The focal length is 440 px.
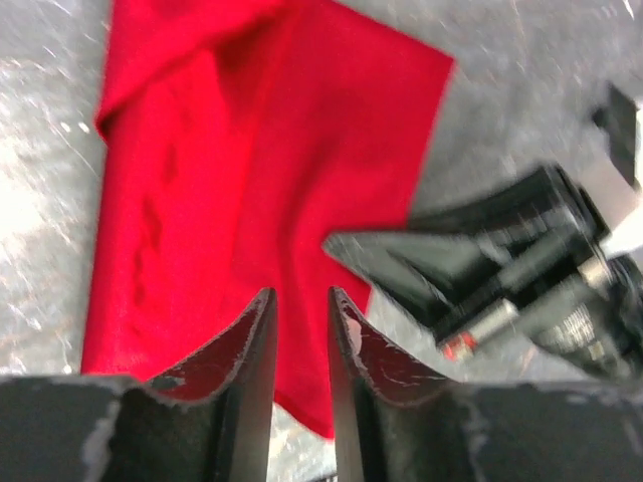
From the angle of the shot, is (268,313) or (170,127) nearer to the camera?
(268,313)

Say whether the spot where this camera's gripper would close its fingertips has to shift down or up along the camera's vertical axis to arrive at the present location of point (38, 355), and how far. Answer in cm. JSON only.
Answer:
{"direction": "down", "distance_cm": 4.1}

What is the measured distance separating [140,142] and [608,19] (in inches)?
12.63

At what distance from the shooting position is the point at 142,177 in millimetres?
200

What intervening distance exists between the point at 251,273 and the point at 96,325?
8.6 cm

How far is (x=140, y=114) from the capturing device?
191mm

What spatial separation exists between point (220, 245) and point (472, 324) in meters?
0.139

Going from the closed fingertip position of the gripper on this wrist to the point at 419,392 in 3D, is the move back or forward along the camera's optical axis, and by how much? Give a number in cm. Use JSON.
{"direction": "back", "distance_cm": 8.2}

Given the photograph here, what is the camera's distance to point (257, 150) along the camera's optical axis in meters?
0.228

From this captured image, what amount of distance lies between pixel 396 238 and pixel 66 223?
164mm

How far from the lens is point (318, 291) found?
0.258 meters

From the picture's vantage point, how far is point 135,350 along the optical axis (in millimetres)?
229

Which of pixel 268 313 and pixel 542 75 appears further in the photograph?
pixel 542 75

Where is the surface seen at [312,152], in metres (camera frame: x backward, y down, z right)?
(-0.236, -0.048, -0.005)

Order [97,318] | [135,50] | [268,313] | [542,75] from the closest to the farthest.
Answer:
[268,313] → [135,50] → [97,318] → [542,75]

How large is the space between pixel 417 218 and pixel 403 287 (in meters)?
0.040

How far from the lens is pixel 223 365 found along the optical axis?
83 mm

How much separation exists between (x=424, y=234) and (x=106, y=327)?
0.172 metres

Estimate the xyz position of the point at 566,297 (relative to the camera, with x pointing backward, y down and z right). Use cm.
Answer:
(-20.4, 2.6, 11.3)

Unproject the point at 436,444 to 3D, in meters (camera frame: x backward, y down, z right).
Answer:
(-0.038, 0.018, 0.010)

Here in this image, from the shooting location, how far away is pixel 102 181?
202mm

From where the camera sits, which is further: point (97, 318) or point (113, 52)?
point (97, 318)

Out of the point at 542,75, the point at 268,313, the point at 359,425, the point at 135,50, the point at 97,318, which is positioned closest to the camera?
the point at 359,425

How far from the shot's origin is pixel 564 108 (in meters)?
0.321

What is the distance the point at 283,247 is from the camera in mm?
251

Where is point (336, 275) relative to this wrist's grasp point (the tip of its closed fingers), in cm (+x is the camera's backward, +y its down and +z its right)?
(-10.9, 0.1, 1.6)

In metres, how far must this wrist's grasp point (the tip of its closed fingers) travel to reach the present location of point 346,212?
0.102
